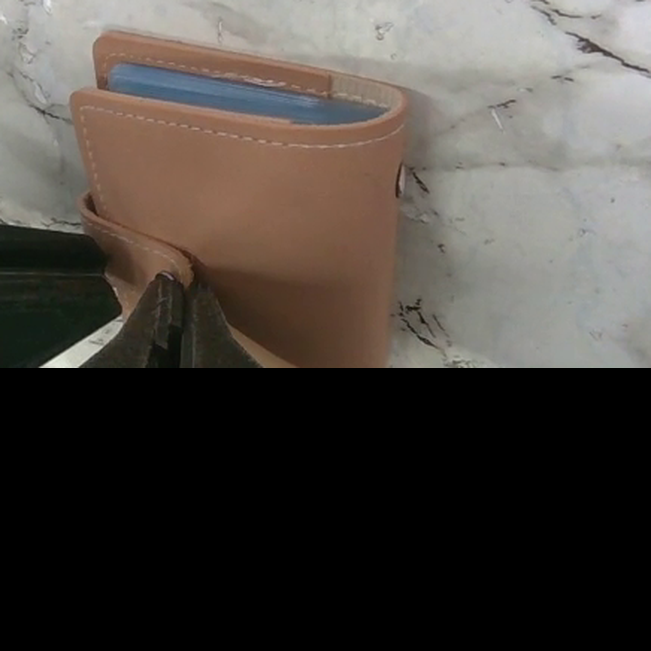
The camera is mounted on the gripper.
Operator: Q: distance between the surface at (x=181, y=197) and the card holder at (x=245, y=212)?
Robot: 1.6 cm
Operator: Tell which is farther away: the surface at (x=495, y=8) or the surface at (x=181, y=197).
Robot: The surface at (x=181, y=197)
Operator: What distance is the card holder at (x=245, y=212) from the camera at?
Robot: 13.0 cm
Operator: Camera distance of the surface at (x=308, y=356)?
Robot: 14.6 cm
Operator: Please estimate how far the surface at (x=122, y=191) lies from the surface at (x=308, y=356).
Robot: 5.7 cm
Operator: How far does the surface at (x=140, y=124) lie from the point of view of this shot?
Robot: 13.3 cm
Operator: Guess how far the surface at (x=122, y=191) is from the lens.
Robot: 14.4 cm
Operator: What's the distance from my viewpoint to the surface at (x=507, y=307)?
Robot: 13.9 cm
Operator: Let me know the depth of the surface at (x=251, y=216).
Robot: 13.0 cm
